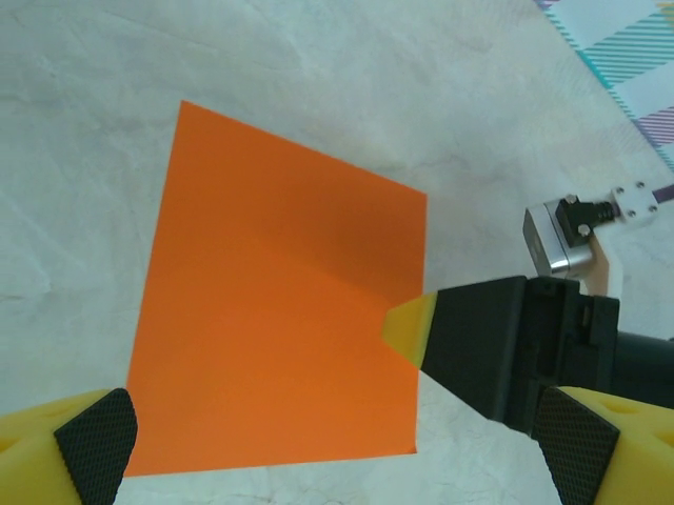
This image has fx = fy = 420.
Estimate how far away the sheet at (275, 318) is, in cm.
25.3
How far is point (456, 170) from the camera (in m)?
0.36
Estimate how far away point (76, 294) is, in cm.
19.1
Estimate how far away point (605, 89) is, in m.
0.57
